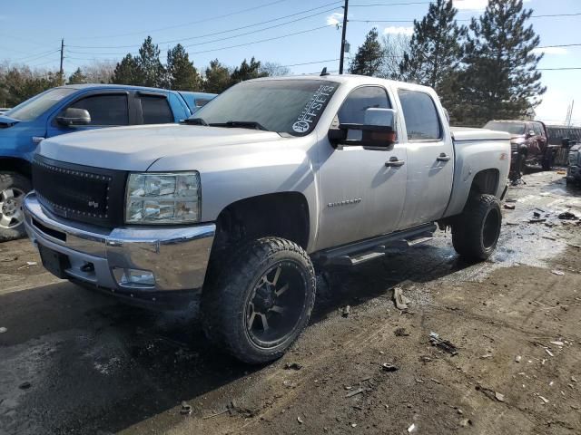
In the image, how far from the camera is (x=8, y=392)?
109 inches

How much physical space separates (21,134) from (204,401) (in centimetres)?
450

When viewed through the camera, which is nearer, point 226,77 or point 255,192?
point 255,192

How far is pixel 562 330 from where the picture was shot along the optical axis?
13.0 ft

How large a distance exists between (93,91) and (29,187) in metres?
1.49

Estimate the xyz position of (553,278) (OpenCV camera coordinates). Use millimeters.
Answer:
(3000, 700, 5371)

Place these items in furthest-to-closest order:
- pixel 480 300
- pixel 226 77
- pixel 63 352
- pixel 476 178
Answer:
pixel 226 77
pixel 476 178
pixel 480 300
pixel 63 352

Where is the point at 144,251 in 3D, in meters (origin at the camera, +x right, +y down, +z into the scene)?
(-0.79, 0.19, 2.56)

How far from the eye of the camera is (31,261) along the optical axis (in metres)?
5.13

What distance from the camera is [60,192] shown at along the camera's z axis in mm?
3004

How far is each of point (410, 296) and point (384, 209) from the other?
3.55 ft

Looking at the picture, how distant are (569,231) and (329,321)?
6056mm

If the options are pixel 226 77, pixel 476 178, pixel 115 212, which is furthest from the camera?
pixel 226 77

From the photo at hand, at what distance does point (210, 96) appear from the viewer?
7.53m

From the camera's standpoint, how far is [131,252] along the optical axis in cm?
256

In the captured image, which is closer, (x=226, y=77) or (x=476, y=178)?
(x=476, y=178)

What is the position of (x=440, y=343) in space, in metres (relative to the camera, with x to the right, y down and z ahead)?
(1.15, 0.97, 3.61)

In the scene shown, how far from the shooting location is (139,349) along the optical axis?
11.0 ft

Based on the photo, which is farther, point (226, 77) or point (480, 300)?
point (226, 77)

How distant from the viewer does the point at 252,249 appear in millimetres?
3039

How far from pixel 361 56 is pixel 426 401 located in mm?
32679

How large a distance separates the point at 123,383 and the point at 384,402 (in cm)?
161

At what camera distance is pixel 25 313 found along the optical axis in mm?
3844
